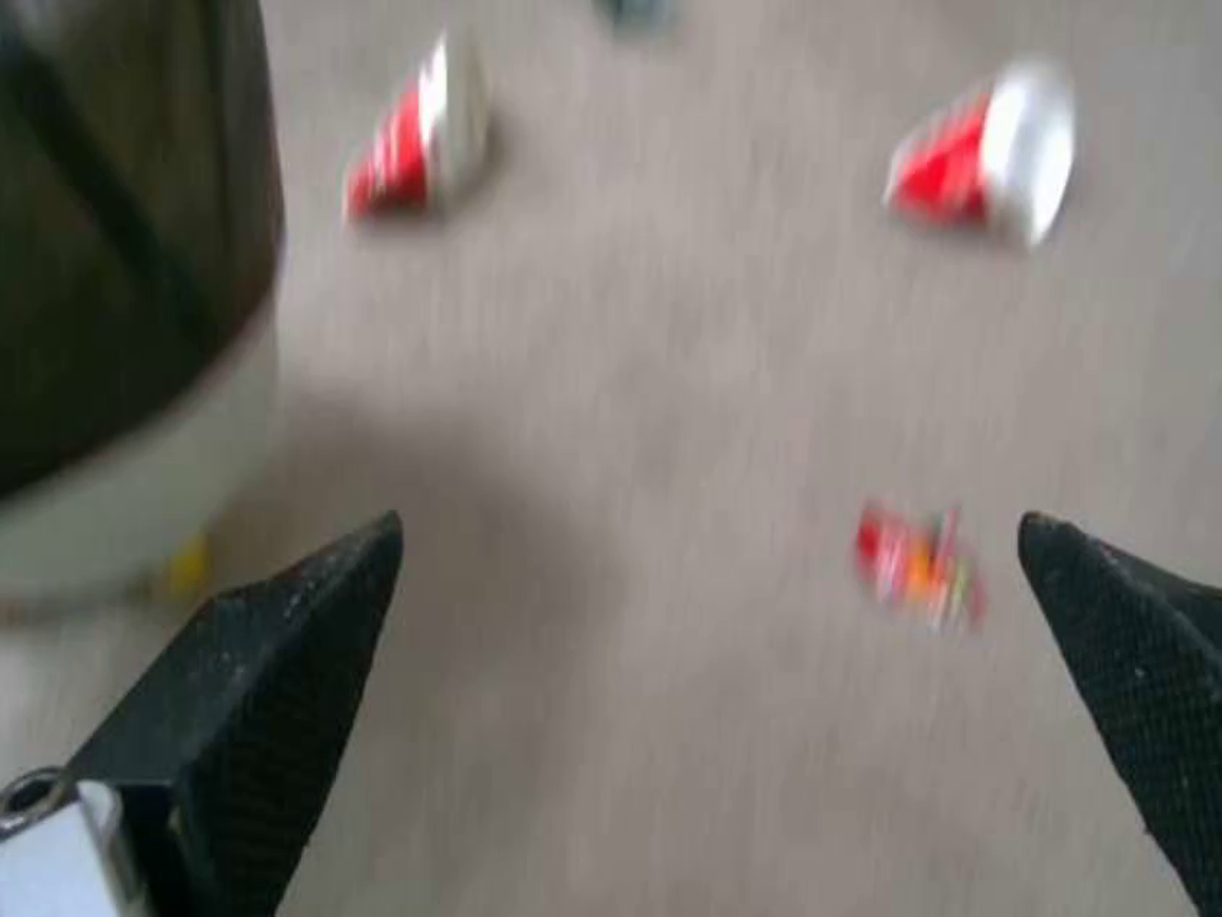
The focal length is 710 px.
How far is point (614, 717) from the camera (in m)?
0.338
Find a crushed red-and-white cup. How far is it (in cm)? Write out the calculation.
Pixel: (989, 161)
Edge pixels: (926, 121), (1071, 162)
Apparent size = √((1071 - 926)² + (162 - 121)²) = 151 px
Physical size ≈ 10.4 cm
Distance = focal length · physical size / apparent size = 710 · 10.4 / 151 = 48.9 cm
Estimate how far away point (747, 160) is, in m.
0.525
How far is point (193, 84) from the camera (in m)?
0.196
